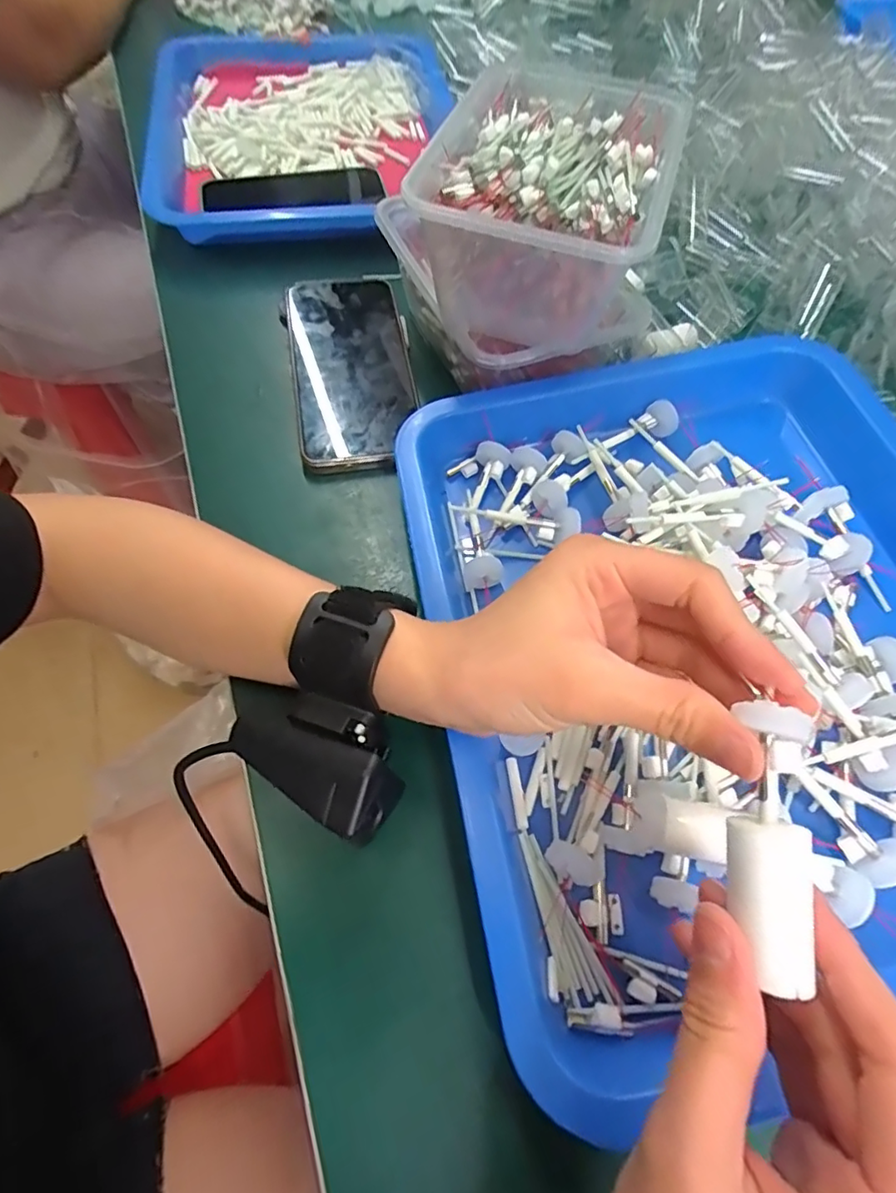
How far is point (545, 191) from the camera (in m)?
0.271
